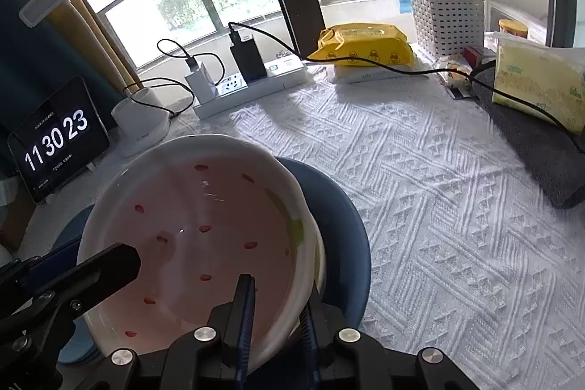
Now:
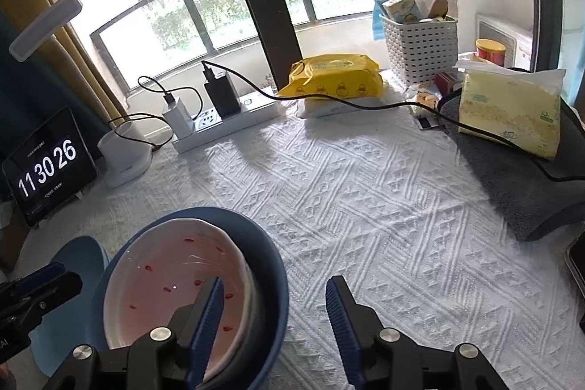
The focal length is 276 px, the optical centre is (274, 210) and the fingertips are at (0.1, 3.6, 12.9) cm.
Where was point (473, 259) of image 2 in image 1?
[516, 222]
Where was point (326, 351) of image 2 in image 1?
[382, 316]
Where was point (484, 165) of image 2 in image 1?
[518, 134]
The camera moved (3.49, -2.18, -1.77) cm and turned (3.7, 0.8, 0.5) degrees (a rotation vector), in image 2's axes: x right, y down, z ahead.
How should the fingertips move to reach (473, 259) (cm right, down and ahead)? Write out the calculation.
Same point in image 1: (516, 222)
Lens distortion: too large to triangulate
Depth by eye ≈ 18.6 cm
Right of the camera ≈ 16.8 cm
Down from the camera ≈ 4.2 cm
Offset = (right, down, depth) − fingertips = (16.8, 4.2, 18.6) − (0.1, 3.6, 12.9) = (16.7, 0.6, 5.7) cm
Between the fingers? no
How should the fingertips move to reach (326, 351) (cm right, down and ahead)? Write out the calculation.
Same point in image 1: (382, 316)
Lens distortion: too large to triangulate
Depth by eye ≈ 18.7 cm
Right of the camera ≈ 4.0 cm
Down from the camera ≈ 10.8 cm
Offset = (right, down, depth) − fingertips = (4.0, 10.8, 18.7) − (0.1, 3.6, 12.9) = (3.9, 7.2, 5.8) cm
Between the fingers? no
